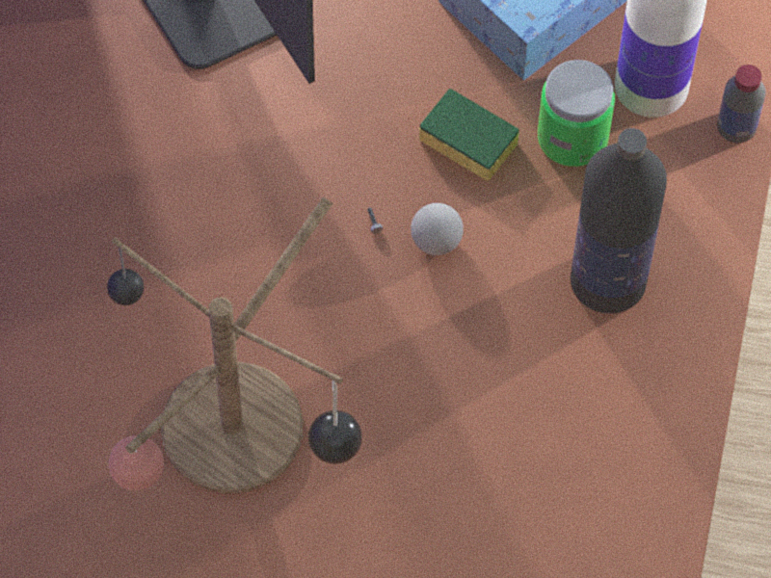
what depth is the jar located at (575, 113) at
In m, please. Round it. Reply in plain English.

The distance between the camera and the jar located at (575, 113) comes out to 3.1 m.

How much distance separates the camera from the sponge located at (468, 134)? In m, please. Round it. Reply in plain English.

Looking through the camera, the sponge located at (468, 134) is about 3.2 m away.

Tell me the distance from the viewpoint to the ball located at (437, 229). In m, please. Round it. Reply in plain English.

The image puts the ball located at (437, 229) at a depth of 3.1 m.

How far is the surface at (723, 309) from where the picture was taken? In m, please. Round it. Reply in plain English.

The surface at (723, 309) is at a depth of 3.1 m.

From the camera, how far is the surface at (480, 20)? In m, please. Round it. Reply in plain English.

Relative to the camera, the surface at (480, 20) sits at a depth of 3.2 m.

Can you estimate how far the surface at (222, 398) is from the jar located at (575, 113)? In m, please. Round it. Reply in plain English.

The distance of the jar located at (575, 113) from the surface at (222, 398) is about 0.5 m.

